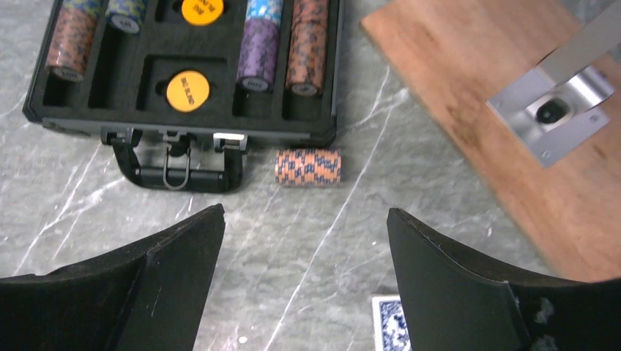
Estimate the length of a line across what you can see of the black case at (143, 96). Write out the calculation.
Physical size ≈ 33.1 cm
Opposite edges: (26, 96), (335, 96)
Size in pixels = 335 - 26 = 309 px
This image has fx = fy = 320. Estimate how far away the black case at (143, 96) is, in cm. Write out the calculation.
Depth = focal length × physical size / size in pixels = 320 × 33.1 / 309 = 34.3 cm
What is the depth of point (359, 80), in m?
0.39
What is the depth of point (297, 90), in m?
0.34
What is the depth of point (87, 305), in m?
0.06
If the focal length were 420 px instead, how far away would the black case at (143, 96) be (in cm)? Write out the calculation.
Depth = focal length × physical size / size in pixels = 420 × 33.1 / 309 = 45.0 cm
